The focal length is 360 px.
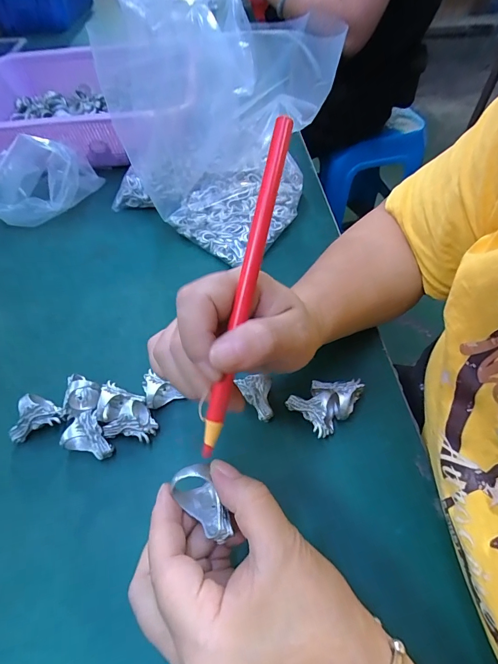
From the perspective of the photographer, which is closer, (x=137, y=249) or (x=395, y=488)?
(x=395, y=488)

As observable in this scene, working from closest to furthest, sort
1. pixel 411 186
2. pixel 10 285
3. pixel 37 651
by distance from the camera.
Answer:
1. pixel 37 651
2. pixel 411 186
3. pixel 10 285

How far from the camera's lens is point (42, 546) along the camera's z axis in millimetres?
249

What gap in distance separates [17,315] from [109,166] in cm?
25.1

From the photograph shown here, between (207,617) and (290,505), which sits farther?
(290,505)

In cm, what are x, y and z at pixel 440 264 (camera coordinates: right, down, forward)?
(14.7, -5.2, 27.6)

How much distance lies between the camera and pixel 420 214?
280 mm

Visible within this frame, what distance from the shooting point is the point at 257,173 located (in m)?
0.41

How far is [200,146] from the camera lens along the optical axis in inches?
16.93

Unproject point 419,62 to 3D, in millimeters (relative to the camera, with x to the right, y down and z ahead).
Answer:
(380, -602, 804)

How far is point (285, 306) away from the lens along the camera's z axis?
7.72 inches

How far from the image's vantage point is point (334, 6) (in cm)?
62.0

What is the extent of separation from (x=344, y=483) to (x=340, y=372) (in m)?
0.09

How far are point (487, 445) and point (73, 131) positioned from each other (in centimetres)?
51.9

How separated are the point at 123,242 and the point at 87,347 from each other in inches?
5.60

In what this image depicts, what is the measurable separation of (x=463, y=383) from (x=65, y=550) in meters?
0.28

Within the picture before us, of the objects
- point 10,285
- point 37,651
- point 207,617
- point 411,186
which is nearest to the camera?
point 207,617

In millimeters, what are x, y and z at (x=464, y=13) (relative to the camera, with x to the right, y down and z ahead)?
(1014, -1497, 1692)

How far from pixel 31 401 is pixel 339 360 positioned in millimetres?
254

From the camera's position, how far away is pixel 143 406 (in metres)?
0.29

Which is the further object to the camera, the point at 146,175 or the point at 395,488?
the point at 146,175

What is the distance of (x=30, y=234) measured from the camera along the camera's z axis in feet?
1.44

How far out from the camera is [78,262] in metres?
0.41
